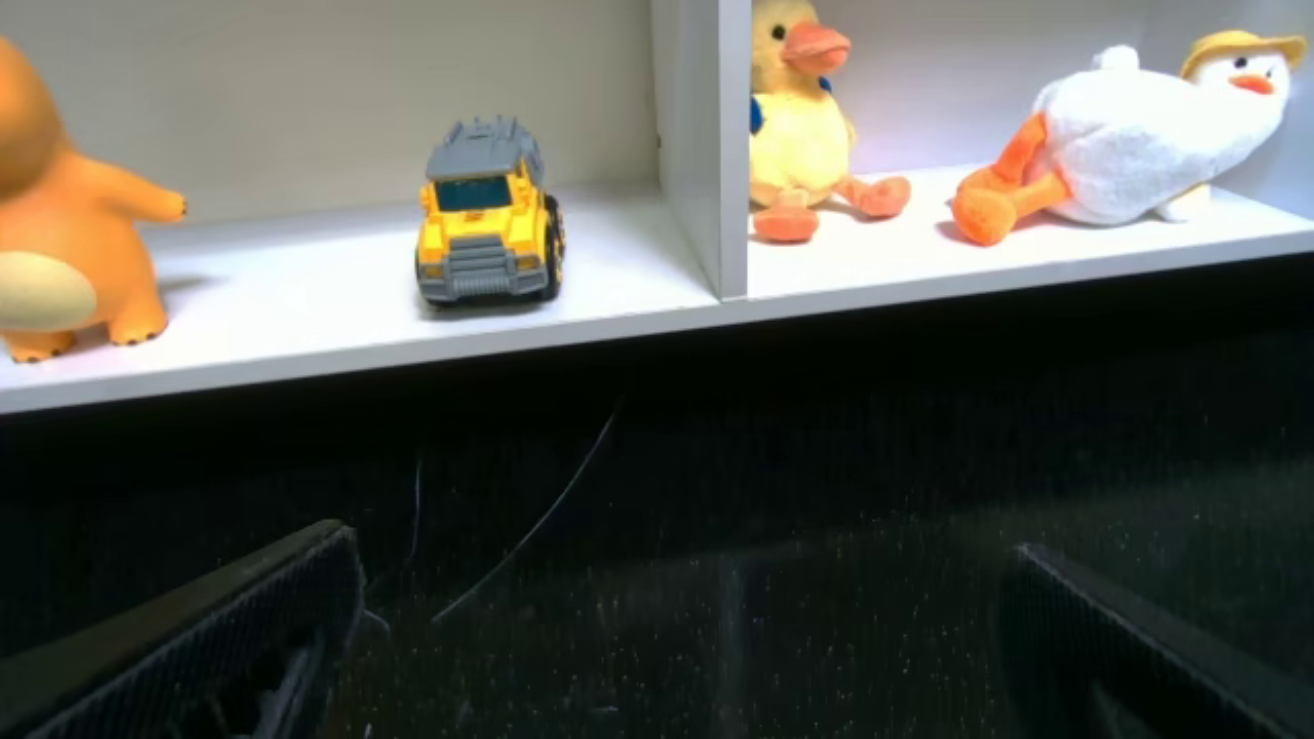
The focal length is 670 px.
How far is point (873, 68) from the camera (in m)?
0.395
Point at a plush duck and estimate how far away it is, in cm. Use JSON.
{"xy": [1134, 134], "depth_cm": 30.9}
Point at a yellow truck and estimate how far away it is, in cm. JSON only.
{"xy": [489, 249], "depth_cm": 29.0}
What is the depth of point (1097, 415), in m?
0.356
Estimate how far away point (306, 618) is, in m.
0.087
